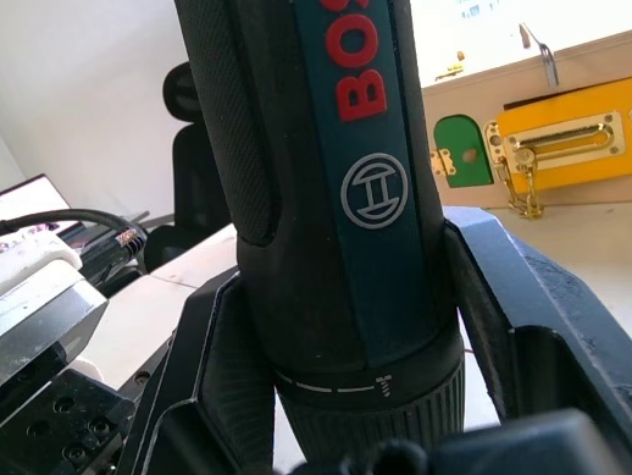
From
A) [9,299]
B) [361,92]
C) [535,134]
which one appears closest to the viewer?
[361,92]

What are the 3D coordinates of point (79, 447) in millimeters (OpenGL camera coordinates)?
(-72, -64, -142)

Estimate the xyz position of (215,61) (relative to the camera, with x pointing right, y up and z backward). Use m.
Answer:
(-0.014, 0.024, -0.064)

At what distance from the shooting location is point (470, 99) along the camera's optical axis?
0.429m

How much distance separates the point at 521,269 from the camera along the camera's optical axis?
6.6 cm

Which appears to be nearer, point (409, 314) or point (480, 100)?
point (409, 314)

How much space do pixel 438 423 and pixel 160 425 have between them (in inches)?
1.99

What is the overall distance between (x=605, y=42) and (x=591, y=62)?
1.7 cm

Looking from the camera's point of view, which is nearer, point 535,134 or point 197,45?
point 197,45

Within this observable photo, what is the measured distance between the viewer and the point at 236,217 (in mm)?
75

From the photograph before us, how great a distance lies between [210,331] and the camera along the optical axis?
0.072 meters

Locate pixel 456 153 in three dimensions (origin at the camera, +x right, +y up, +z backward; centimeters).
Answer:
(13.5, 8.1, -46.2)

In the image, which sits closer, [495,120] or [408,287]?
[408,287]

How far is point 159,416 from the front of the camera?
0.060 metres

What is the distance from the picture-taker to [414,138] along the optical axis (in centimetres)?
6.9

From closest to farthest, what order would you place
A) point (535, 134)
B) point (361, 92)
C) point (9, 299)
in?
point (361, 92) → point (9, 299) → point (535, 134)

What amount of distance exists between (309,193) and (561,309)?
0.036 metres

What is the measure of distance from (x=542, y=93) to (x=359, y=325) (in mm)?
387

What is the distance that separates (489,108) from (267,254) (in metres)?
0.400

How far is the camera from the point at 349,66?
6.2 cm

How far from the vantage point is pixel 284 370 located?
0.268 ft

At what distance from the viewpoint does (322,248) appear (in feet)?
0.227

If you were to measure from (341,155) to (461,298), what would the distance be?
31mm
